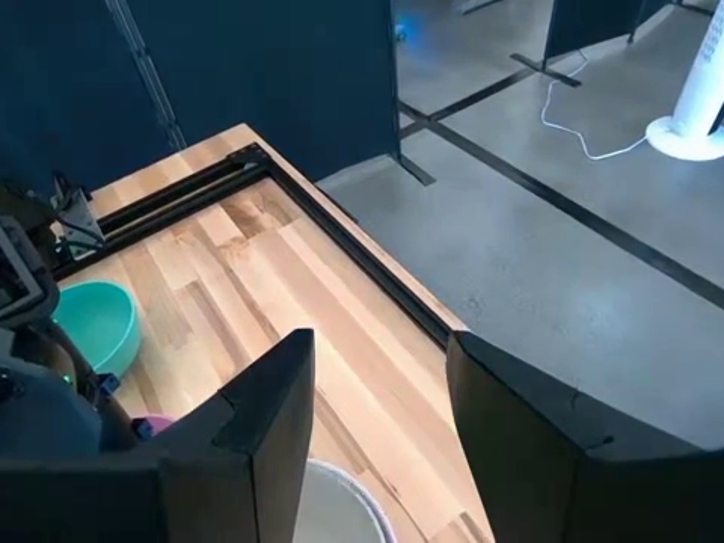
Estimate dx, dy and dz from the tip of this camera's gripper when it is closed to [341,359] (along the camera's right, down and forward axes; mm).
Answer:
(-29, 85, 465)

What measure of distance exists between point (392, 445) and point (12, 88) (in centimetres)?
148.8

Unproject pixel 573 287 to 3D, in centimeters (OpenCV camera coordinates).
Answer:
(67.1, 5.0, 160.5)

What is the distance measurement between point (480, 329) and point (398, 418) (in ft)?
3.511

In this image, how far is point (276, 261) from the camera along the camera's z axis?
69.3 cm

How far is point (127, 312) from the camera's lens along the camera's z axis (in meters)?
0.591

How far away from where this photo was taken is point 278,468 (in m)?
0.068

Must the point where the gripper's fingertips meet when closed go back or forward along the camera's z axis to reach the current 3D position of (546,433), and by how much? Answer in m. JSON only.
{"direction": "back", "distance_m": 0.041}

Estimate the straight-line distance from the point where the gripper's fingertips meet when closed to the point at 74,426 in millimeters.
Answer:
190

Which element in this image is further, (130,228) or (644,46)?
(644,46)

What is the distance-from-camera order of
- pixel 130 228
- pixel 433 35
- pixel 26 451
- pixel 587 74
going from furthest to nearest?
pixel 433 35 > pixel 587 74 > pixel 130 228 > pixel 26 451

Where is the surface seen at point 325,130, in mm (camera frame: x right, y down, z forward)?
(-147, -551, 1919)

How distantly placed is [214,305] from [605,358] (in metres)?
1.197

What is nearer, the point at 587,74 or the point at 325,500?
the point at 325,500

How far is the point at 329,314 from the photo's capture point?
62.1 centimetres

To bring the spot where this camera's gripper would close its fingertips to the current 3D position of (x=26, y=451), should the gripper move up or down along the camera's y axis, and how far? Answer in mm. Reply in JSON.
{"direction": "down", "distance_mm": 64}

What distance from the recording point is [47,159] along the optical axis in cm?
149.7

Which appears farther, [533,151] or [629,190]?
[533,151]

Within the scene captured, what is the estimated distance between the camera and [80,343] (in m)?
0.605

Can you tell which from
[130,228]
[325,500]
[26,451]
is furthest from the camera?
[130,228]

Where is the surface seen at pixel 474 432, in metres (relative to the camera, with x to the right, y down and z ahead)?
(0.021, 0.030, 0.092)

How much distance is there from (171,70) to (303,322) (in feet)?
4.076

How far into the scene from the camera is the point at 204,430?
2.41 inches

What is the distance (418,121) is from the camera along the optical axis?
2354 mm

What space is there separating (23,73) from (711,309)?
2.092m

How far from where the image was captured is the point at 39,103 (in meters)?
1.389

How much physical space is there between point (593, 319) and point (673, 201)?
638 millimetres
